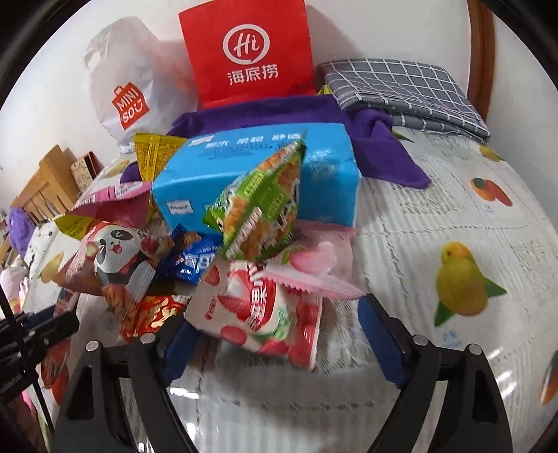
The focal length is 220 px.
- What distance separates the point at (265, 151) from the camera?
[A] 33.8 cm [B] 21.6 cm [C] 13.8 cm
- C
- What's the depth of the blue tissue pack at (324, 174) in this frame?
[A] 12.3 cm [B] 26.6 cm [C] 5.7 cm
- A
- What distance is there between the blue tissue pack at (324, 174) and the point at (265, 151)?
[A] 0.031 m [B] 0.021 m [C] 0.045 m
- C
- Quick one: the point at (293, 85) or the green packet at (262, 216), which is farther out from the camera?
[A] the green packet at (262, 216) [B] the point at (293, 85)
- B
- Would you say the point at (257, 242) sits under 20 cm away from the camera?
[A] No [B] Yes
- B
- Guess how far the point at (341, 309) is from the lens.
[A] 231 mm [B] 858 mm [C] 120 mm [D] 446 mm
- C
